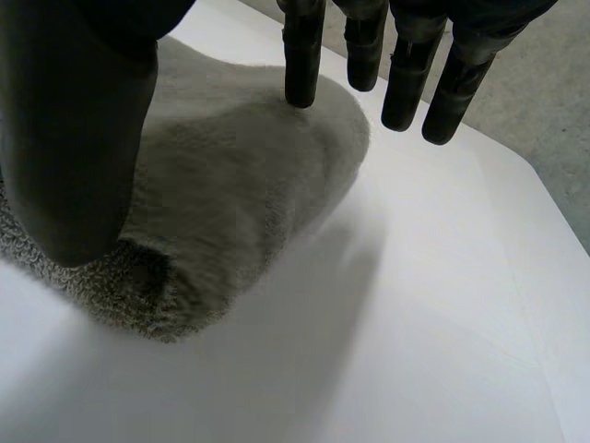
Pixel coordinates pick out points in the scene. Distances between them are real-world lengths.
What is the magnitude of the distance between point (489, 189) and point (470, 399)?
0.302 m

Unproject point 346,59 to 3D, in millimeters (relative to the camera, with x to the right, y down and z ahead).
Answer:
(97, -283, 644)

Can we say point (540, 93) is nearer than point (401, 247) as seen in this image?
No

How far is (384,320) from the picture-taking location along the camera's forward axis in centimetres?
17.5

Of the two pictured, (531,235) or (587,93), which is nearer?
(531,235)

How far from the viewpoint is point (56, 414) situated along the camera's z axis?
99mm

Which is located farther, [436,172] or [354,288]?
[436,172]

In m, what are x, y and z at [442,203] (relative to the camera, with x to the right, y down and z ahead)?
(0.131, -0.013, 0.313)

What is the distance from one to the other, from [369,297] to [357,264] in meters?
0.022

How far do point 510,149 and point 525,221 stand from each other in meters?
0.324

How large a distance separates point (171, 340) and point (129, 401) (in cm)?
2.2

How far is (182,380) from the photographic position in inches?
4.66

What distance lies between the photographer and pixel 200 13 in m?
0.487

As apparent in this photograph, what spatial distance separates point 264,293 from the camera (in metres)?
0.156

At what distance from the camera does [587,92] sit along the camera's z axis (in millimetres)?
570

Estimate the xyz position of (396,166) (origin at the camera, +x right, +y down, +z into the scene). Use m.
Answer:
(0.096, -0.047, 0.331)

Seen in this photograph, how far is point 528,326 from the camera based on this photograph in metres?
0.226

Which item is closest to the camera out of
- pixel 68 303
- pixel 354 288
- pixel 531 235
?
pixel 68 303

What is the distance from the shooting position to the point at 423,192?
1.023 feet

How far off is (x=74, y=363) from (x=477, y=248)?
0.879 feet

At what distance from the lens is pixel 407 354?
16.4 centimetres

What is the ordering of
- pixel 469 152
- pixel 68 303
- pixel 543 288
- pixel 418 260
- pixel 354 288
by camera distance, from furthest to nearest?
pixel 469 152 → pixel 543 288 → pixel 418 260 → pixel 354 288 → pixel 68 303

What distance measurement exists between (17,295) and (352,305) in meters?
0.132
